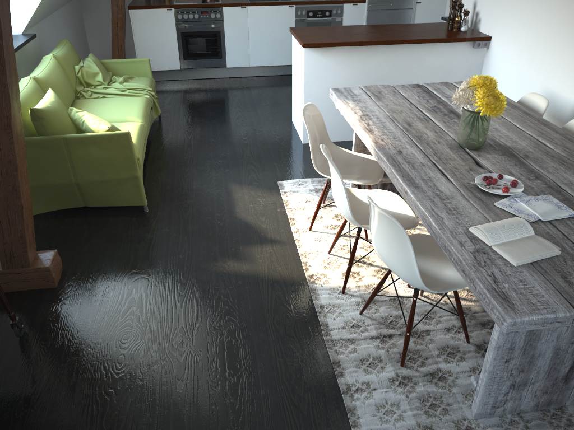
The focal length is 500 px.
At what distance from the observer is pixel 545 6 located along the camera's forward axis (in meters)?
3.63

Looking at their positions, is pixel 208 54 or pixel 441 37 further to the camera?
pixel 208 54

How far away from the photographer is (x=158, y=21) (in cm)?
603

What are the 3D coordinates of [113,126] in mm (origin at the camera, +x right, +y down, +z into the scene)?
(-1177, -603, 3373)

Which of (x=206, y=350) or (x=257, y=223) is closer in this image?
(x=206, y=350)

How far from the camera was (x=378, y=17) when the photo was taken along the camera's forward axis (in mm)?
6370

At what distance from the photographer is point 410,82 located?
4.50 metres

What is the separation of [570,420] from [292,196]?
2271 millimetres

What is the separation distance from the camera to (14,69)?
234 cm

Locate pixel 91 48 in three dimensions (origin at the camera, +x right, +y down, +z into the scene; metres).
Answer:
(-2.66, -2.27, 6.76)

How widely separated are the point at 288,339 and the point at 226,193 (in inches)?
63.4

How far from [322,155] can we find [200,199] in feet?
3.32

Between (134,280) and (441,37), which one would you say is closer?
(134,280)

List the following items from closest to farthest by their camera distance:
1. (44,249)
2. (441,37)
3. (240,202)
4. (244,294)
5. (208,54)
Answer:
(244,294)
(44,249)
(240,202)
(441,37)
(208,54)

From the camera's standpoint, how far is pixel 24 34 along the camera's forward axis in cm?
431

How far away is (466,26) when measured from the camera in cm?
449

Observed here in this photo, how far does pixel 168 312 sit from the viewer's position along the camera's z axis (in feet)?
8.76

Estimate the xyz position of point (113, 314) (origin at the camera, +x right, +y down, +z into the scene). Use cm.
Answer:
(-93, 53, 266)

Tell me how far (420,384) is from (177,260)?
1.60 m

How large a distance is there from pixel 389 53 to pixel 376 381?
304cm

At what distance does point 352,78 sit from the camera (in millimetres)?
4403

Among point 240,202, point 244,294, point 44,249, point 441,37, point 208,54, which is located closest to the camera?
point 244,294

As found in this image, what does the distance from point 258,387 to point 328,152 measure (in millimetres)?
1238
